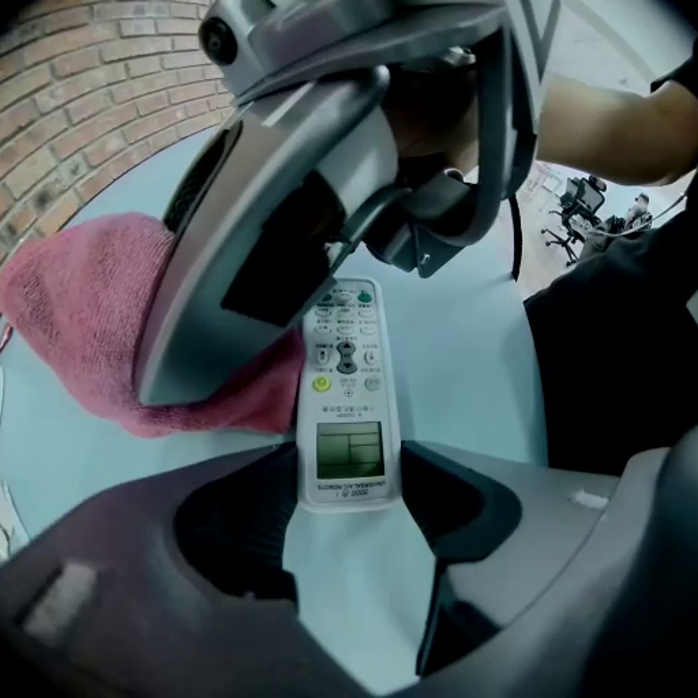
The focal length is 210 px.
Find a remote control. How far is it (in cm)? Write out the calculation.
Position in the image: (348, 397)
Edge pixels: (300, 396), (394, 393)
Span in pixels = sqrt((394 - 300)^2 + (396 - 393)^2) = 94 px
Actual span ≈ 3.6 cm
Depth = focal length * actual span / span in pixels = 210 * 3.6 / 94 = 8.0 cm
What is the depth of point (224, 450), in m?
0.090
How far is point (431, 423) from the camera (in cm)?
11.0
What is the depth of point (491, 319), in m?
0.152
